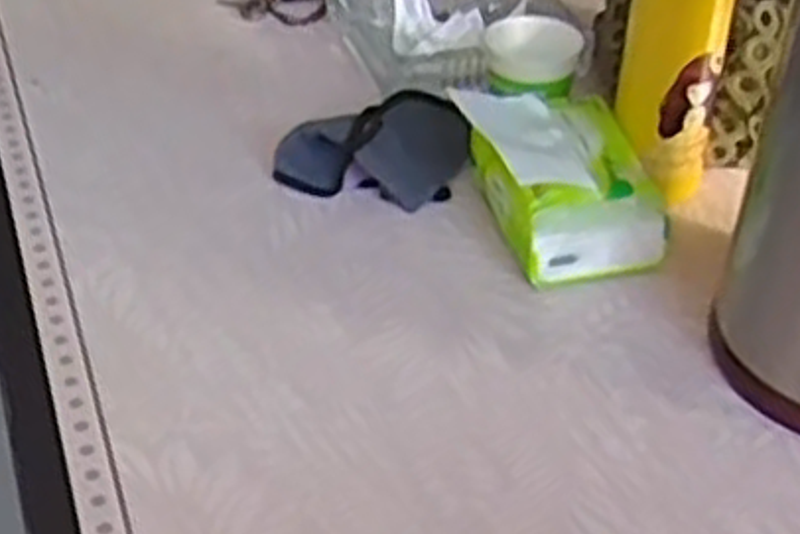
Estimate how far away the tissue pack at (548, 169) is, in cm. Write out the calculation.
Opposite edges: (450, 90), (663, 259)
Physical size ≈ 19.0 cm
Size in the image = √((663 − 450)² + (259 − 90)²) = 272 px
Focal length ≈ 1260 px
Depth = focal length × physical size ÷ size in the image = 1260 × 19.0 ÷ 272 = 88.0 cm
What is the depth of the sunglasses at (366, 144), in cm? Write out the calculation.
Opposite edges: (288, 132), (467, 160)
Physical size ≈ 13.3 cm
Size in the image = √((467 − 288)² + (160 − 132)²) = 181 px
Depth = focal length × physical size ÷ size in the image = 1260 × 13.3 ÷ 181 = 92.6 cm
